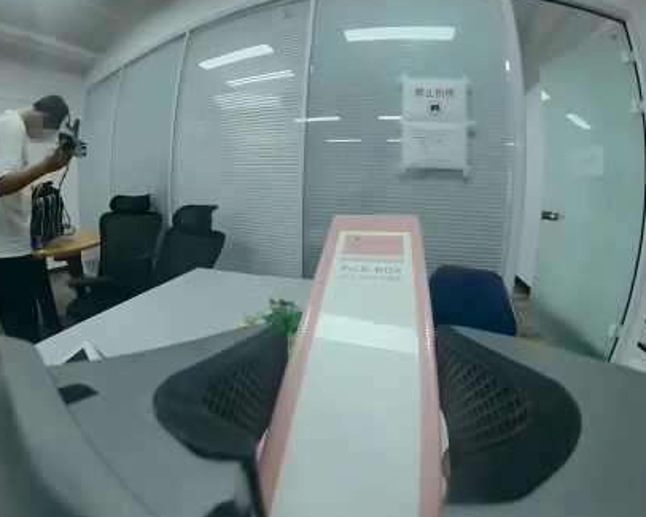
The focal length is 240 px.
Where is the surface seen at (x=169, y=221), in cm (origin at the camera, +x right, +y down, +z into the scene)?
(-119.3, -23.9, 172.6)

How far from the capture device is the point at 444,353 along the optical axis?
0.286ft

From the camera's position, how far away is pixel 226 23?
1.180m

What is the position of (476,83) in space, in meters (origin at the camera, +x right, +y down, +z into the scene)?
(0.741, -0.835, 0.822)

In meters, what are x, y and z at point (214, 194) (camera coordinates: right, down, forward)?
(-0.730, -0.397, 1.511)

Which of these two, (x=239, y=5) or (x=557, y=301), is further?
(x=557, y=301)

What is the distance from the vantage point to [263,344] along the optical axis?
90mm

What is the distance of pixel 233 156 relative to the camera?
1391 mm

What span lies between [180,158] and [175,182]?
0.593ft

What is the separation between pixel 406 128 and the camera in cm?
100.2

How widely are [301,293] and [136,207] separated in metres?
1.614

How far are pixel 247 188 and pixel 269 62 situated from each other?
790 mm

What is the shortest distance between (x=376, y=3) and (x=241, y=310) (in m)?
1.647

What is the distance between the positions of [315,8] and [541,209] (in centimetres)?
234.9

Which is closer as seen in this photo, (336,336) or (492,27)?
(336,336)

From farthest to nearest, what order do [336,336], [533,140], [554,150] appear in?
[533,140] > [554,150] > [336,336]

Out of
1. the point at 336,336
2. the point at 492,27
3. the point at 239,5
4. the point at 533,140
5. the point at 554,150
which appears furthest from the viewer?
the point at 533,140

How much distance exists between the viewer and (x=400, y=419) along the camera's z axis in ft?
0.242

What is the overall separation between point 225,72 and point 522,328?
307.4 cm

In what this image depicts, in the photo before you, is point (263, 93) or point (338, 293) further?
point (263, 93)

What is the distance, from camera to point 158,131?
160.3 centimetres

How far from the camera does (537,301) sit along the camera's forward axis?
65.23 inches

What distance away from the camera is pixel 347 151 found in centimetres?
114.4
